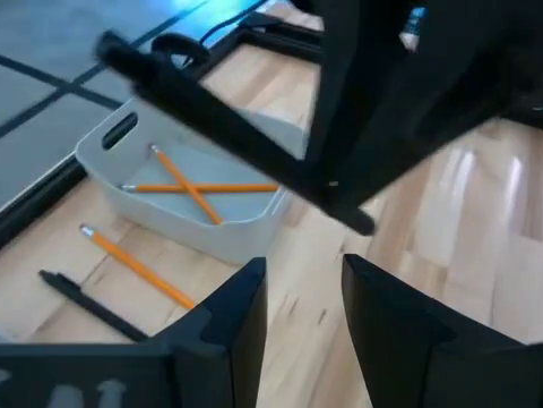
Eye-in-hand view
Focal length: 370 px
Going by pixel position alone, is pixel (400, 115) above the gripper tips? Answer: Yes.
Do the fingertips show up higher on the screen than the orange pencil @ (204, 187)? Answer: No.
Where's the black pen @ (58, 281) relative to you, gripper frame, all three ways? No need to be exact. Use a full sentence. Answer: For the jaws to reach the black pen @ (58, 281), they need to travel 20 cm left, 12 cm down and 19 cm forward.
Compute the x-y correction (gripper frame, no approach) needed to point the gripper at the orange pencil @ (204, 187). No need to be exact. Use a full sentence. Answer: Aligning the claw with the orange pencil @ (204, 187) in the gripper frame takes 8 cm left and 6 cm down.
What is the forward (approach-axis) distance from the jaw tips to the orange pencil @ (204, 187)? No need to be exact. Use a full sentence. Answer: Along the gripper's pointing direction, the orange pencil @ (204, 187) lies ahead of the fingertips by 30 cm.
